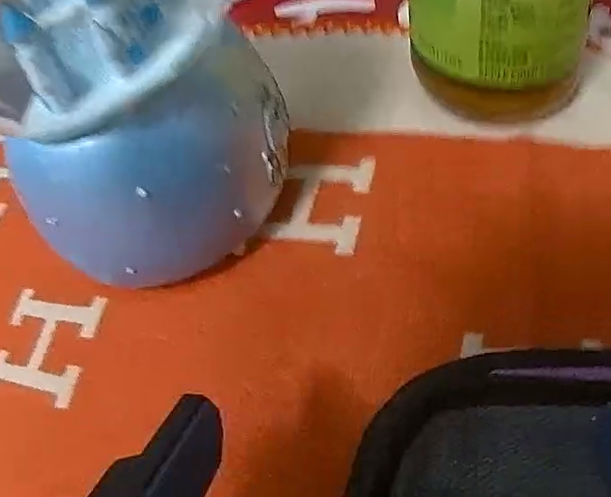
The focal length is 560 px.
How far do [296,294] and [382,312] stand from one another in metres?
0.03

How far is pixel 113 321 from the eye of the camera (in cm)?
18.1

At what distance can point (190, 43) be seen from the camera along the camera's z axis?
12.7 centimetres

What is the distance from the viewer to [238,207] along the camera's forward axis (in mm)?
168

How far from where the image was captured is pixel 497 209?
0.580ft

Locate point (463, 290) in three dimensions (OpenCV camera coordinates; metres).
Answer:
(0.047, 0.013, 0.162)

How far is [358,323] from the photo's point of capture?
0.16 m

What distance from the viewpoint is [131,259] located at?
0.16 meters

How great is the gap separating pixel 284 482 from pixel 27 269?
134mm

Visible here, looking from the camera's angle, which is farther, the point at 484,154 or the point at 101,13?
the point at 484,154

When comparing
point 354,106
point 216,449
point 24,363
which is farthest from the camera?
point 354,106

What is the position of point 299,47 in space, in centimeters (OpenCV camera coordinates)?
(-0.5, -9.3, 24.7)

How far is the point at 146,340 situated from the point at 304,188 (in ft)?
0.25

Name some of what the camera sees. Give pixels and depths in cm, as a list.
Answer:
- blue snow globe [116, 79]: 12.9 cm

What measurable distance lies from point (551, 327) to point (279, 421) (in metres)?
0.08

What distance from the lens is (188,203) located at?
0.506 feet

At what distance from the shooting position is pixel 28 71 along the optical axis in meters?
0.13

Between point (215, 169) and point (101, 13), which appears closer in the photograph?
point (101, 13)
